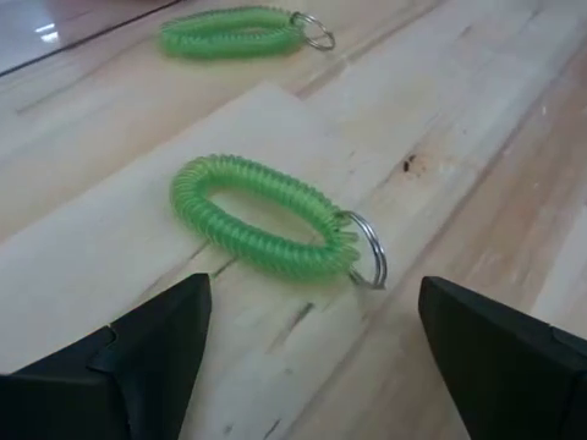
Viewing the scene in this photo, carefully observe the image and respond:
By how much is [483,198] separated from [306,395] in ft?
0.314

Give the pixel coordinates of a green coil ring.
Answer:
[262, 229]

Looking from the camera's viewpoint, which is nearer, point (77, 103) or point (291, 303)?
point (291, 303)

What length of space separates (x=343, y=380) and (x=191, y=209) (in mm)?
67

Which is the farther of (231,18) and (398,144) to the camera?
(231,18)

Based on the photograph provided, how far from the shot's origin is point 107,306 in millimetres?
107

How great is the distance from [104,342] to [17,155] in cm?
10.6

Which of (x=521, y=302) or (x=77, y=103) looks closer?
(x=521, y=302)

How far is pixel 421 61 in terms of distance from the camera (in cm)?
19.7

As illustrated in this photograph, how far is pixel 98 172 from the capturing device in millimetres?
135

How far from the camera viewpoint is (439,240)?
132mm

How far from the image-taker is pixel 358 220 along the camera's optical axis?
132 millimetres

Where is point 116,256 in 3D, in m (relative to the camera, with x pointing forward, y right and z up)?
(0.117, -0.053, -0.011)

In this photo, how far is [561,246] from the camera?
0.443 feet

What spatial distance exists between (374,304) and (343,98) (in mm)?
97

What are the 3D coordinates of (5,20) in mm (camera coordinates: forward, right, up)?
(187, -140, 97)

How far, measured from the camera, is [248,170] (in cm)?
12.9

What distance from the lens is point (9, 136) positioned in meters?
0.142
